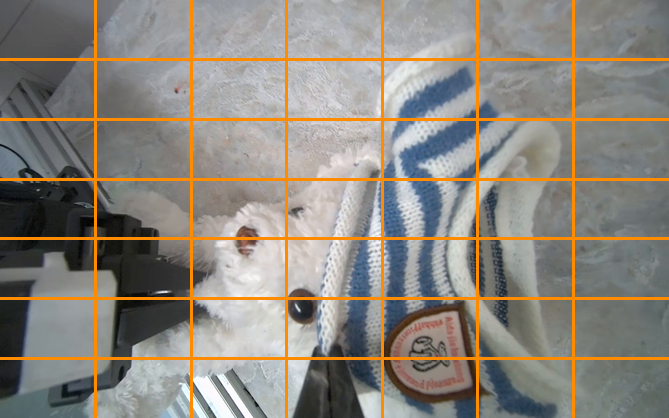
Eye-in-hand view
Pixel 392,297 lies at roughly 9.1 cm from the camera.
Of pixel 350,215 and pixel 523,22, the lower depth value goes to pixel 350,215.
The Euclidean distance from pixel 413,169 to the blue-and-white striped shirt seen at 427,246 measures 2.9 cm.
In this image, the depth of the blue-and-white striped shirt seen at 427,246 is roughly 9.2 cm.
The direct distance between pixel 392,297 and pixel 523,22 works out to 34.3 cm.
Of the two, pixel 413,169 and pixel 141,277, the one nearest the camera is pixel 413,169.
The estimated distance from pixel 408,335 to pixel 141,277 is 15.0 cm.
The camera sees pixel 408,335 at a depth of 8.7 cm.
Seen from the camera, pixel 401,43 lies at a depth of 28.2 cm.
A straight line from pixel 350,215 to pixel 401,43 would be 28.4 cm long.
